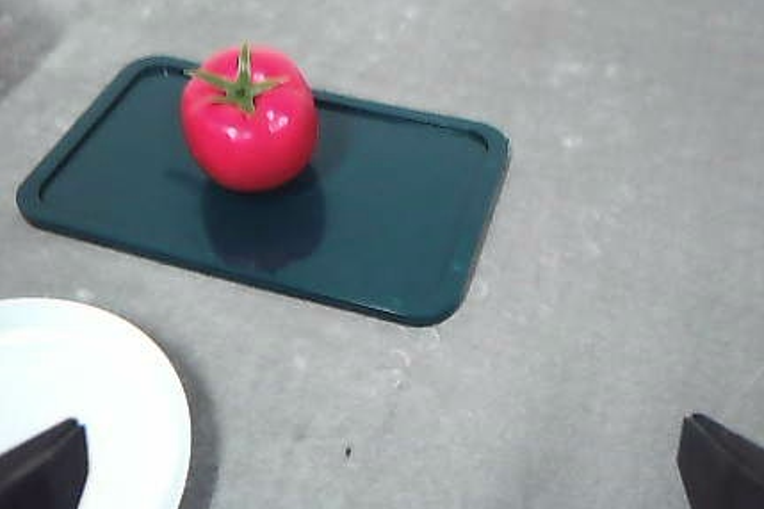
Q: Which way, left or right, should a helper shove the tomato at 248,111, as seen by the camera, so the gap between it and the gripper shrinks? Return JSON.
A: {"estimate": "right"}
Q: When the gripper slides sideways to push the tomato at 248,111, which side of the gripper leads, right or left, from the camera's view? Return JSON.
A: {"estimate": "left"}
